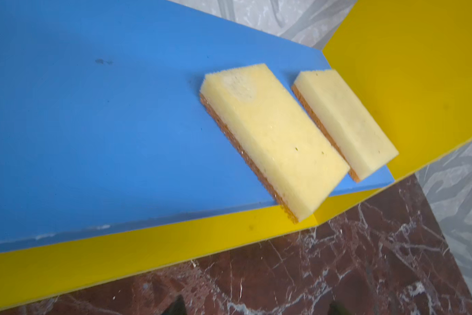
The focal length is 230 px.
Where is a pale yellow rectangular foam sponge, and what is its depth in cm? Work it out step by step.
Position in the image: (299, 167)
Opposite edges: (222, 71), (325, 198)
Size in the image = √((325 - 222)² + (198 - 71)²) = 164 px
Real size ≈ 11.4 cm
Distance from the camera = focal length · real size / size in the image = 230 · 11.4 / 164 = 16.0 cm
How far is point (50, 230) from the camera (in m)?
0.10
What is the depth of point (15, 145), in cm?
11.0
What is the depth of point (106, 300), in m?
0.21
